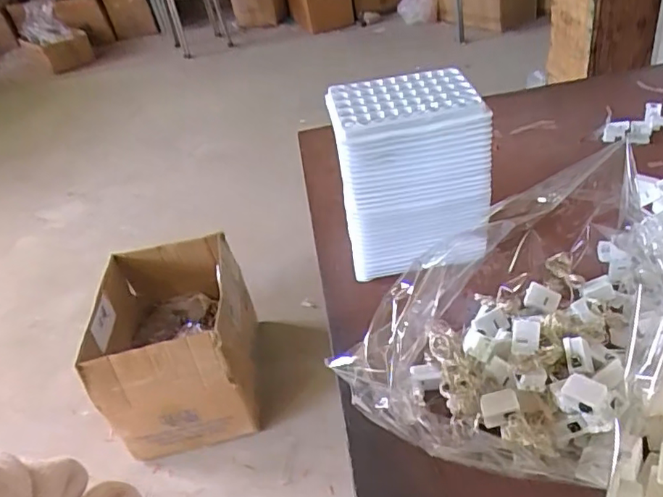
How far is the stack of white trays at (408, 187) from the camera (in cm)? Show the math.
Endpoints: (365, 80), (399, 274)
True size ≈ 18.5 cm
Apparent size = √((399 − 365)² + (274 − 80)²) = 197 px
Focal length ≈ 560 px
Distance from the camera = focal length × true size / apparent size = 560 × 18.5 / 197 = 52.6 cm
